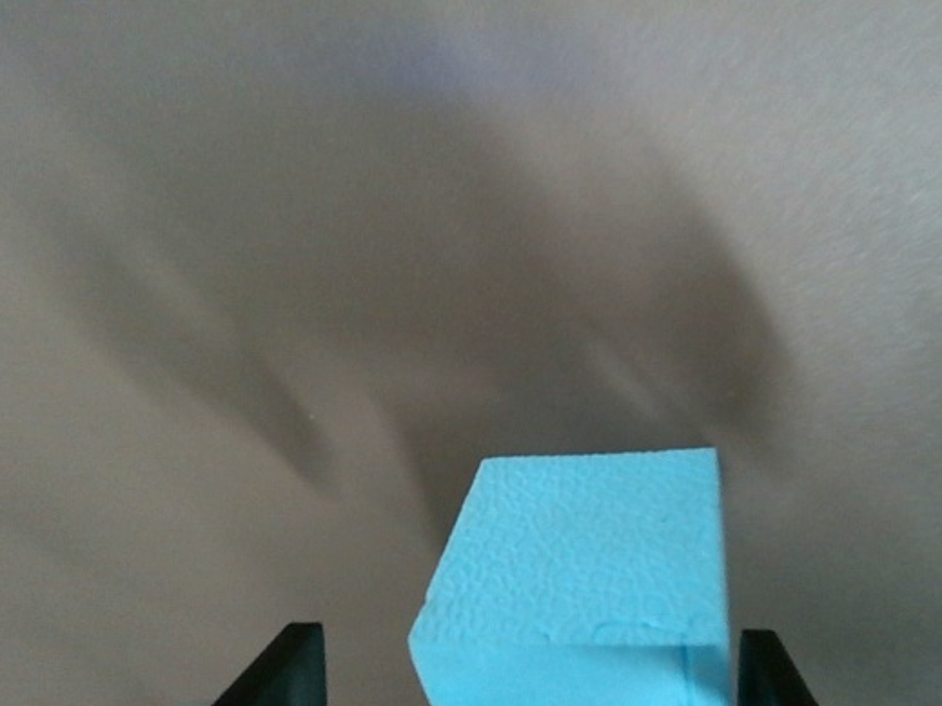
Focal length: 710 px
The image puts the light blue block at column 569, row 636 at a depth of 12 cm.
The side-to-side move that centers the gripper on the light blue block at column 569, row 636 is 1 cm to the right.
